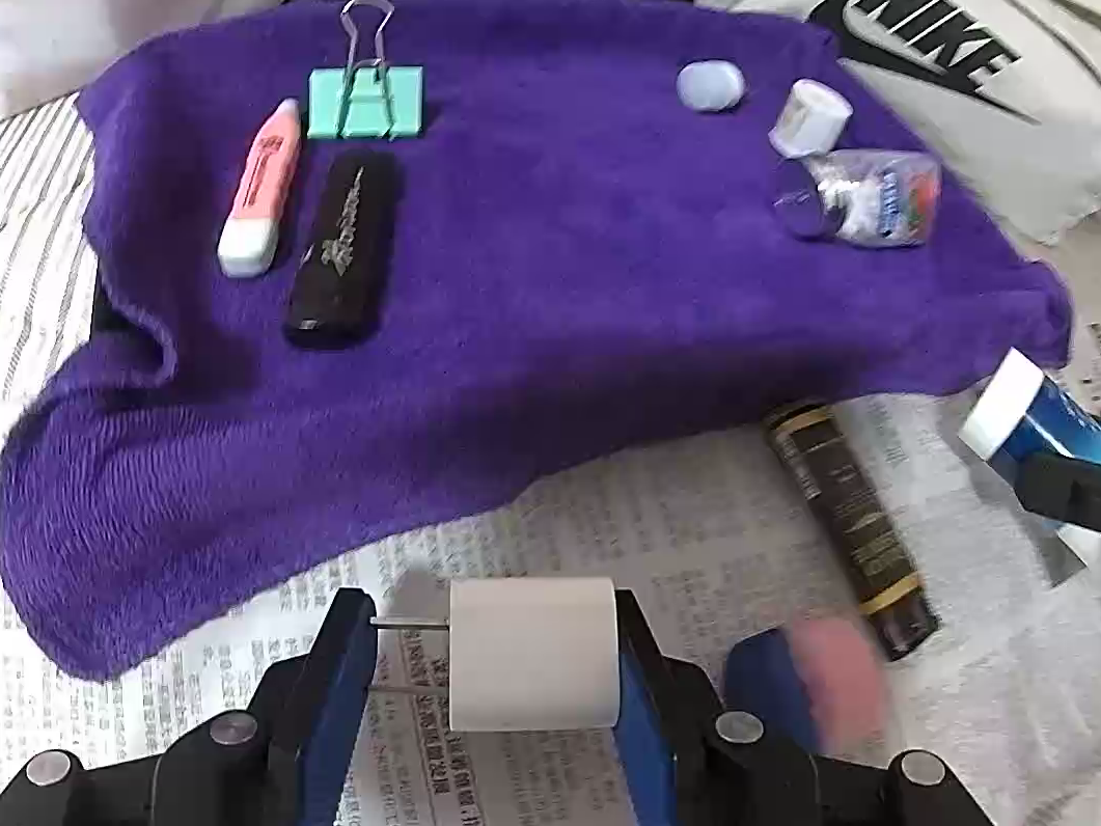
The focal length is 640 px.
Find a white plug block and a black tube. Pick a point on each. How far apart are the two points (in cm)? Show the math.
White plug block: pixel (531, 669), depth ≈ 9.7 cm
Black tube: pixel (853, 514), depth ≈ 15.3 cm
Difference across the image ≈ 9.5 cm
Depth difference = 15.3 - 9.7 = 5.6 cm
Distance = sqrt(difference across the image^2 + depth difference^2) = sqrt(9.5^2 + 5.6^2) = 11.0 cm
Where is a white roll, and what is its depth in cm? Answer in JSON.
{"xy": [808, 116], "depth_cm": 22.6}
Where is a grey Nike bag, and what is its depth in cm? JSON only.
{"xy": [941, 36], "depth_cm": 22.5}
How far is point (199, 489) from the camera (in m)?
0.11
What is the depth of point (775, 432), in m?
0.17
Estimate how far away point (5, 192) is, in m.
0.20
